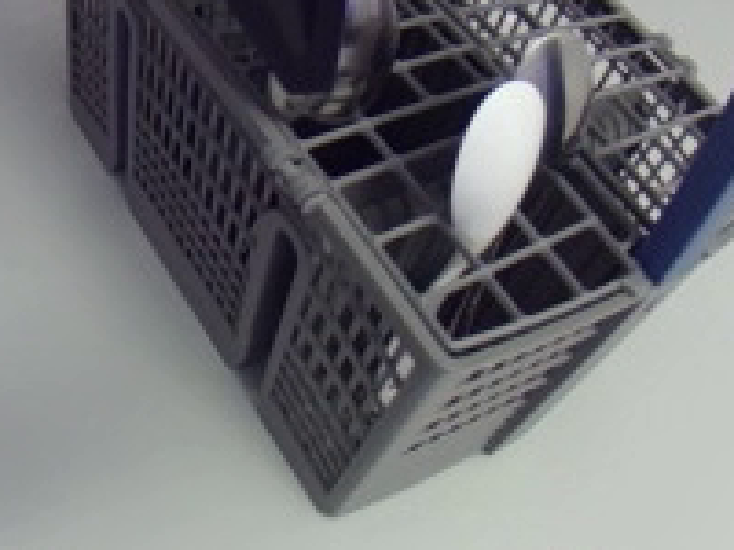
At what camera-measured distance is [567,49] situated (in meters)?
0.180

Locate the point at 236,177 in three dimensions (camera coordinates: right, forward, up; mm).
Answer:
(-35, 224, 27)

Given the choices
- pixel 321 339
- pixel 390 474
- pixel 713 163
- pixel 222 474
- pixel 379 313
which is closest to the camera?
pixel 713 163

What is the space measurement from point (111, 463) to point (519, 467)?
0.145 metres

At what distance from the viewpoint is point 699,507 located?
309 mm

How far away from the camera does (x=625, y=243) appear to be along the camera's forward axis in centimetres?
20.1

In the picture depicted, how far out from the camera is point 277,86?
19.9 centimetres

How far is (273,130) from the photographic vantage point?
19.4 cm

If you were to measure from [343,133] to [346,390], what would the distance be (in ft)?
0.220

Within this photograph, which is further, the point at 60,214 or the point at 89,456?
the point at 60,214

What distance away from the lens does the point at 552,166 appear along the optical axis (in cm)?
20.5

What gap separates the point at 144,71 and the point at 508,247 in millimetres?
129

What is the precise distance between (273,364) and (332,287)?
55mm

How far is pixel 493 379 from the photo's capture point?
207 mm

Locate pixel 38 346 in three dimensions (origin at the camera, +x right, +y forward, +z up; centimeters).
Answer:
(-11.5, 27.7, -2.4)

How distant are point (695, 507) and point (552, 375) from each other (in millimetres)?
121

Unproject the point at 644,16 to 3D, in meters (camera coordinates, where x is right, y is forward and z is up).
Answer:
(0.179, 0.503, 0.170)

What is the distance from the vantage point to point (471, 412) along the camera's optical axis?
22.8 centimetres

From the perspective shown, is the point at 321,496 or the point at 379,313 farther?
the point at 321,496

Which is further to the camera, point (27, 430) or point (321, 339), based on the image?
point (27, 430)

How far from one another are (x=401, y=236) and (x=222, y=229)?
0.270 ft

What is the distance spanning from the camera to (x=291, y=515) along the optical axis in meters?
0.266

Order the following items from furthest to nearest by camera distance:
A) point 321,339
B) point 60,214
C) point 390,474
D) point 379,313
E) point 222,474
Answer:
point 60,214 → point 222,474 → point 390,474 → point 321,339 → point 379,313
